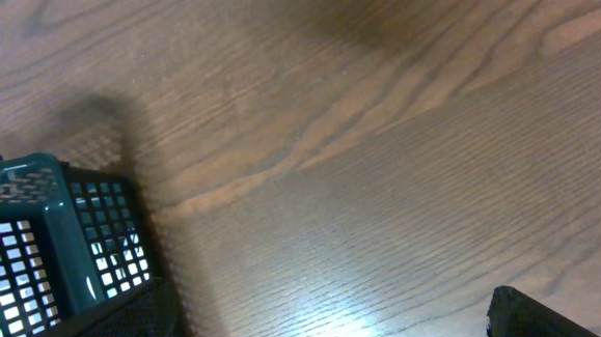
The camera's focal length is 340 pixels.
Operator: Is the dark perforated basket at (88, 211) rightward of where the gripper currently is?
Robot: No
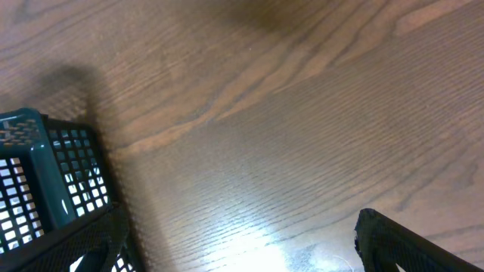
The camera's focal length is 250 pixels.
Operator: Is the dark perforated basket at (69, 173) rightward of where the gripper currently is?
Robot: No
